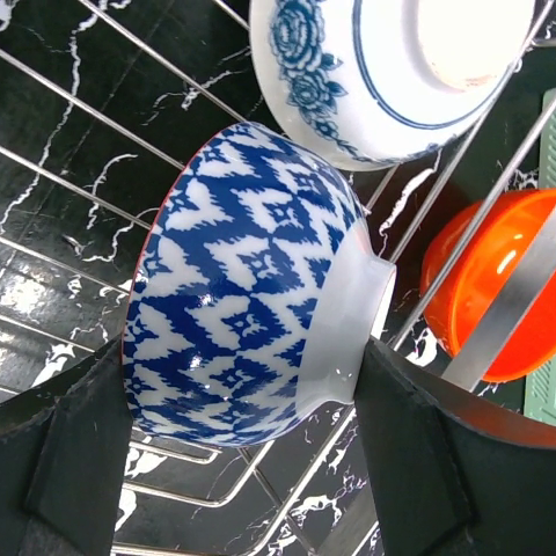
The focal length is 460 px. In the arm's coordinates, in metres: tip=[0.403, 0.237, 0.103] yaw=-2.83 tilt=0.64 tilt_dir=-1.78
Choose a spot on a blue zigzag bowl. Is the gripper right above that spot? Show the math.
Blue zigzag bowl: at (247, 278)
Spot straight below the gripper: (245, 341)
Gap right in the image ≈ -0.010 m
Gap up in the image ≈ 0.032 m
Image right, in the arm's axes = (cos(yaw), sin(yaw)) = (cos(-2.83), sin(-2.83)) = (-0.952, -0.307)
Image up, in the arm's axes = (-sin(yaw), cos(yaw)) = (0.307, -0.952)
Move = gap right × image right + gap up × image up = -0.010 × (-0.952, -0.307) + 0.032 × (0.307, -0.952) = (0.019, -0.027) m
Target = tip + move = (0.403, 0.237) + (0.019, -0.027) = (0.422, 0.210) m
Length of the move = √(0.019² + (-0.027)²) = 0.033 m
Lined up (within 0.02 m)? 0.033 ≥ 0.02, so no
